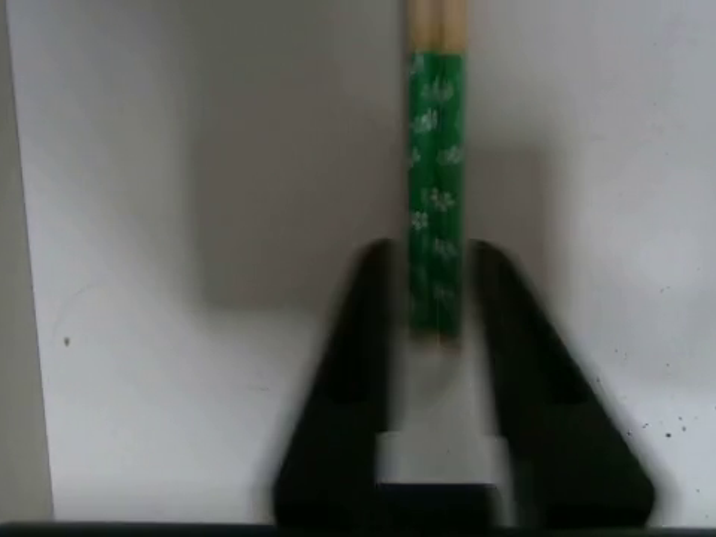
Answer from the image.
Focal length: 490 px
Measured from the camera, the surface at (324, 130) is 5.2 in away.
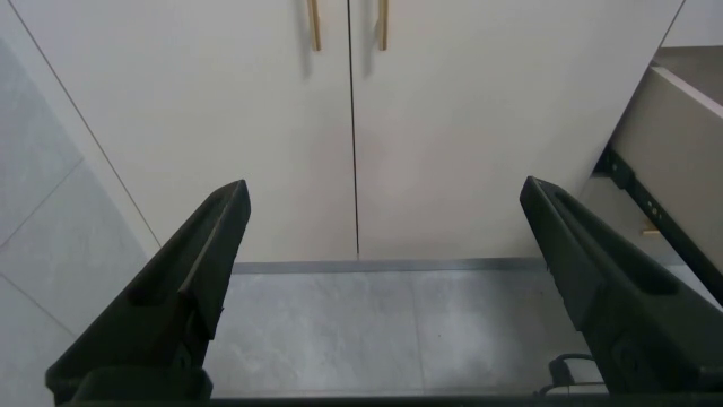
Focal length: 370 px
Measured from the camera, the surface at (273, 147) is 22.6 in away.
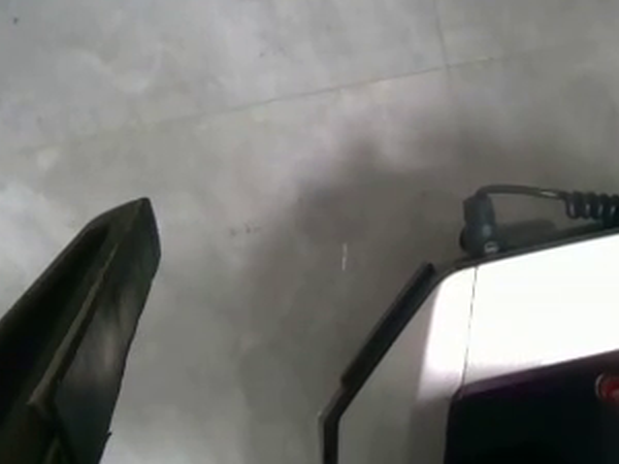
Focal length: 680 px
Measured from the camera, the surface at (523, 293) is 19.2 in away.
